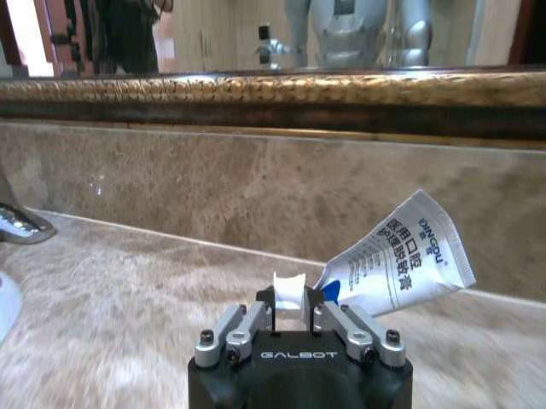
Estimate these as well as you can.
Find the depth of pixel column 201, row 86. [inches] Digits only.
13.6

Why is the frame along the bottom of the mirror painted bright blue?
The mirror's frame isn't blue; it's gold and dark brown.

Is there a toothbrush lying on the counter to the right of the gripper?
No, there isn't.

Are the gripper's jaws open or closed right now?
The gripper is nearly closed, with its jaws pinched around a small white piece.

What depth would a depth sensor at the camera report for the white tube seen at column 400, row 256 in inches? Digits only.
7.0

